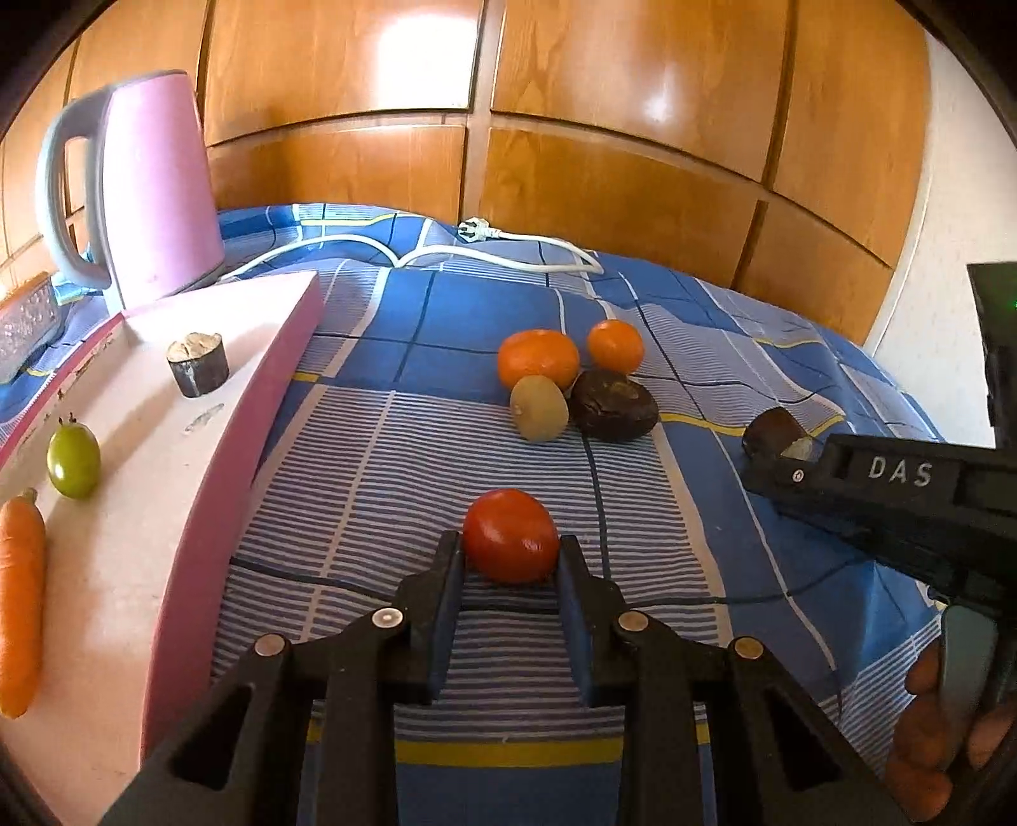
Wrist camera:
For someone standing behind the camera and facing the same way, is the red tomato at 510,535 to their left or right of the dark stub?
Answer:
Right.
Say the dark stub is blown rightward. Does it drift toward the middle or the edge of the image?
Answer:
The middle.
With pixel rows counted downward from the top edge, which has the larger row number, the kiwi or the red tomato at 510,535?
Answer:
The red tomato.
Subtracting the camera distance of the red tomato at 510,535 from that of the kiwi, is the result negative or positive?
Answer:
Positive.
